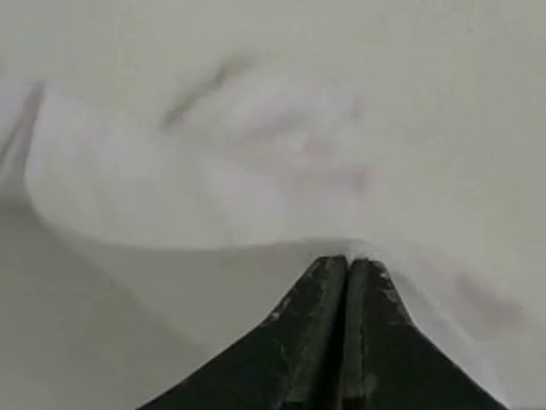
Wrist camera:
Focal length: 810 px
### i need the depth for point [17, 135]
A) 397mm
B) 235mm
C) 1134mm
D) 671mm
A) 397mm

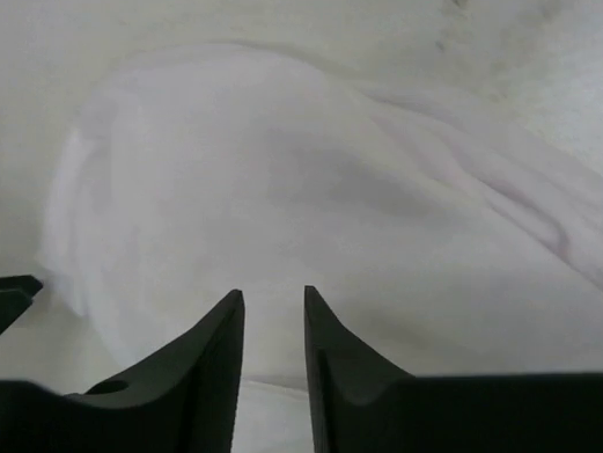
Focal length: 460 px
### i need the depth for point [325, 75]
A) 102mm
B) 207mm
B) 207mm

